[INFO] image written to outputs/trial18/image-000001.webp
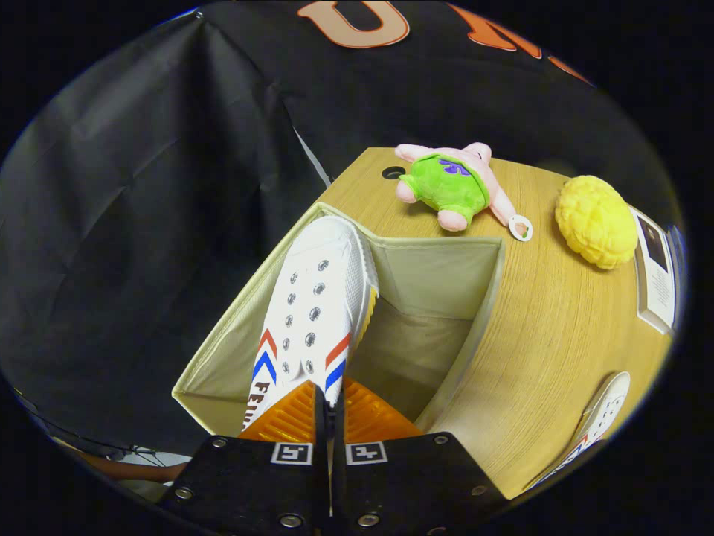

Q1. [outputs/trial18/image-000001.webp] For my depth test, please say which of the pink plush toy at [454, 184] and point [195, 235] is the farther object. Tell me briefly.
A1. Point [195, 235] sits farther back.

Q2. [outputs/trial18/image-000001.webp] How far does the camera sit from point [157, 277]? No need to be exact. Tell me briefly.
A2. Approximately 57 cm.

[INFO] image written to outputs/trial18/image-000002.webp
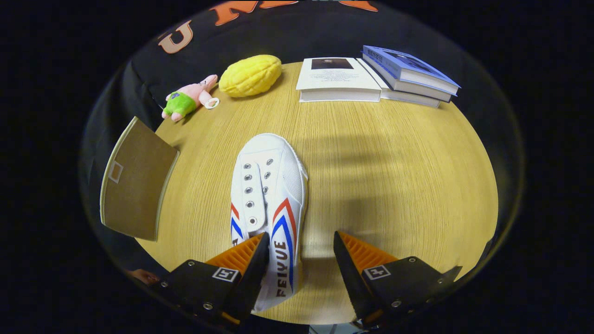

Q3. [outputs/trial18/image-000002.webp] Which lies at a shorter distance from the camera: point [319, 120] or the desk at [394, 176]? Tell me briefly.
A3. It looks like the desk at [394, 176] is nearer.

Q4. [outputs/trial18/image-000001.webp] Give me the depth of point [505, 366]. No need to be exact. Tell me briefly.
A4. Somewhere near 26 cm.

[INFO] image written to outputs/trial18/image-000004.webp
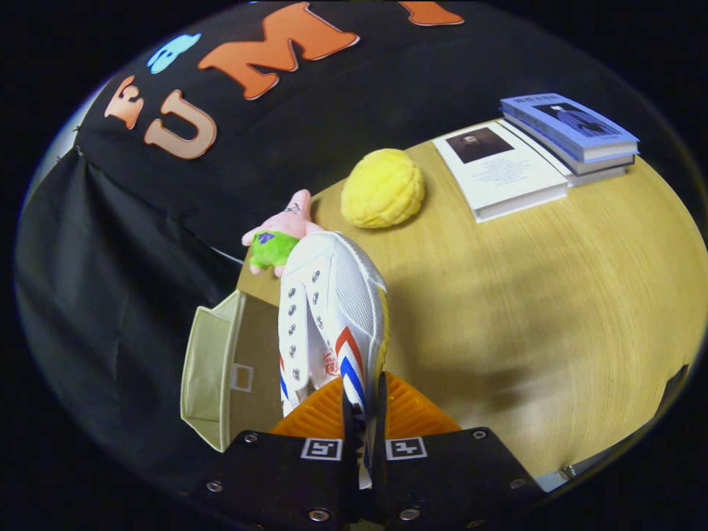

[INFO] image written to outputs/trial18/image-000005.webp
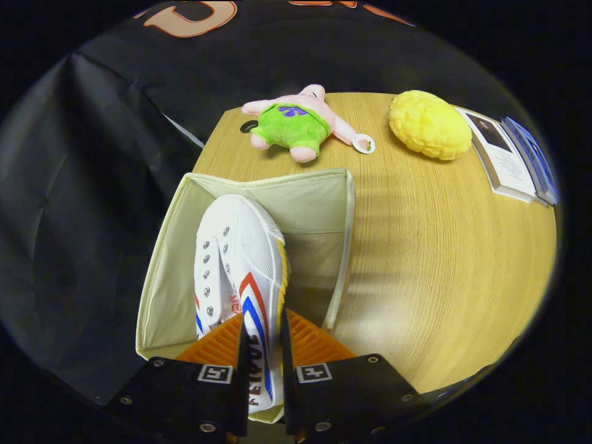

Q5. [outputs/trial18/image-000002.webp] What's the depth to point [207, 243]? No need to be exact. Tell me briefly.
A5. The camera is 18 cm from point [207, 243].

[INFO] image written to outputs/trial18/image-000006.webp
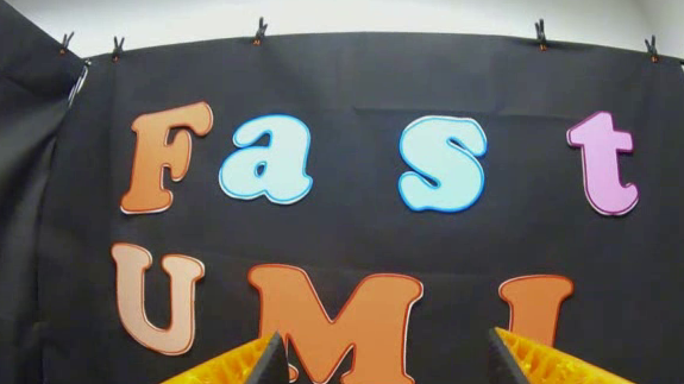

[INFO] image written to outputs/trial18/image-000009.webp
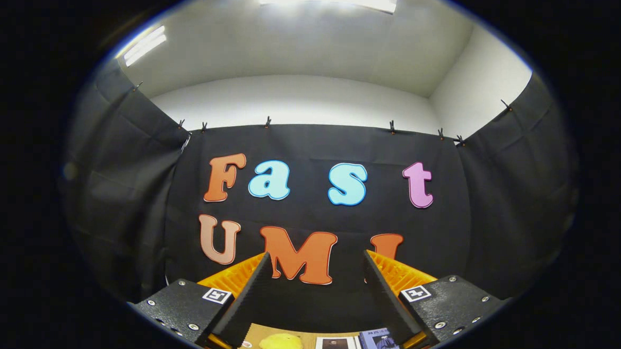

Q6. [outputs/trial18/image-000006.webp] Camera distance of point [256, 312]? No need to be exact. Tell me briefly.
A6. Roughly 70 cm from the viewpoint.

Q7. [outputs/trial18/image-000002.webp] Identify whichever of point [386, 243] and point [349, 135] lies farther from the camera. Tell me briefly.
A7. I'd go with point [349, 135].

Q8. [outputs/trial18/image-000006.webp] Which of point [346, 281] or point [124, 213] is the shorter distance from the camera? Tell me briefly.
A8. Point [346, 281] is nearer.

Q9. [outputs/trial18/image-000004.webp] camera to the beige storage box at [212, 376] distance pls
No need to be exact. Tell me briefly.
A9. It's 41 cm away.

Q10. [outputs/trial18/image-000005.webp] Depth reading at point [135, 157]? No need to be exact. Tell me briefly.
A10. It's about 60 cm away.

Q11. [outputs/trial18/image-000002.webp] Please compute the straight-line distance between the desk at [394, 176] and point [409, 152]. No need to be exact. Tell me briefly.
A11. Estimated: 6 cm.

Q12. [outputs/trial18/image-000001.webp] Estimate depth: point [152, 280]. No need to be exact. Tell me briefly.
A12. The depth is 55 cm.

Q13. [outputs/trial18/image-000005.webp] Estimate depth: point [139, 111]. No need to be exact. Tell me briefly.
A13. Approximately 54 cm.

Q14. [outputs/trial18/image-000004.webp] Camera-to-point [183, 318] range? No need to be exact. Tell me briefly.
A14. Depth: 86 cm.

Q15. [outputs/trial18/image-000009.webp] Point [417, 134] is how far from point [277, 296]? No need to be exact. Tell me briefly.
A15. 111 cm or so.

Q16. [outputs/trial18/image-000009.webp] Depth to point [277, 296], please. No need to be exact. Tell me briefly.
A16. Estimated at 56 cm.

